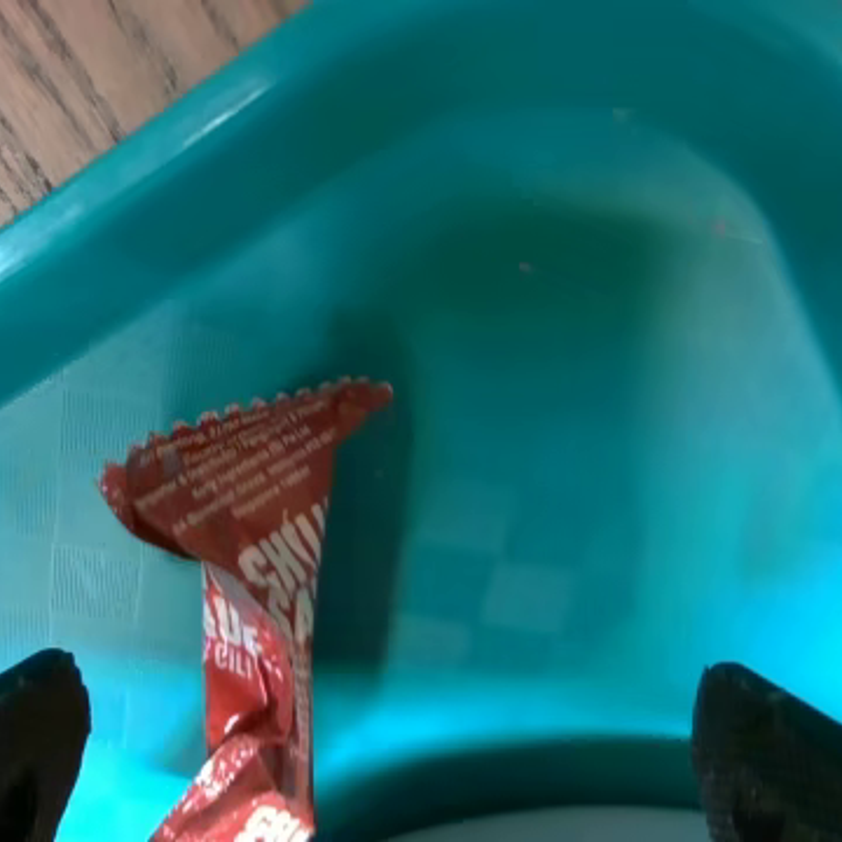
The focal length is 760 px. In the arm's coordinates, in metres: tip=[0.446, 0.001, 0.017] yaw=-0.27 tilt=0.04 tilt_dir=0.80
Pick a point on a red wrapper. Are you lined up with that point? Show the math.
Red wrapper: at (218, 489)
Going straight down, the gripper lands at: (381, 598)
Error right in the image ≈ -0.018 m
Error up in the image ≈ 0.028 m
Image right, in the arm's axes = (cos(yaw), sin(yaw)) = (cos(-0.27), sin(-0.27)) = (0.964, -0.267)
Image up, in the arm's axes = (-sin(yaw), cos(yaw)) = (0.267, 0.964)
Move = error right × image right + error up × image up = -0.018 × (0.964, -0.267) + 0.028 × (0.267, 0.964) = (-0.010, 0.032) m
Target = tip + move = (0.446, 0.001) + (-0.010, 0.032) = (0.436, 0.033) m
Length of the move = √((-0.010)² + 0.032²) = 0.034 m
Lined up (within 0.02 m)? 0.034 ≥ 0.02, so no
